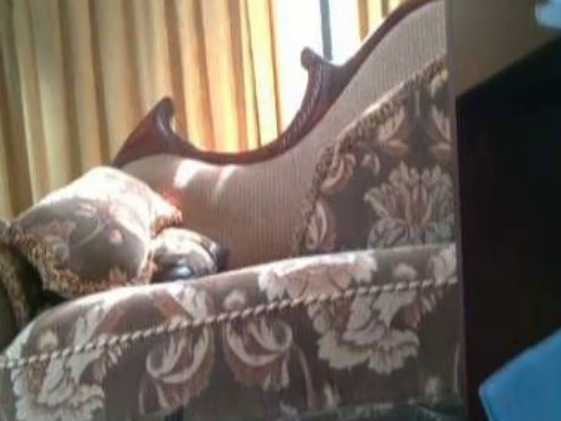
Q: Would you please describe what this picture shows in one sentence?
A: The picture shows an ornate sofa with floral upholstery, carved wooden trim and cushions, in front of sunlit yellowish curtains, with a dark shape and a bit of blue at the right edge.
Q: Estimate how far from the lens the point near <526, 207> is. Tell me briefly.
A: 0.46 m or so.
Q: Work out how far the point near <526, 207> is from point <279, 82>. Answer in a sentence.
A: It's about 2.09 m.
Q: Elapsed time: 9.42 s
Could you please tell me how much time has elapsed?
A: The elapsed time is 9.42 s.
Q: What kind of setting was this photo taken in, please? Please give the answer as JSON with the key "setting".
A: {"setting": "indoor room, such as a living room"}
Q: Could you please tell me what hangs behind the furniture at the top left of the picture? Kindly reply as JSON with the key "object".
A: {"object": "curtains"}
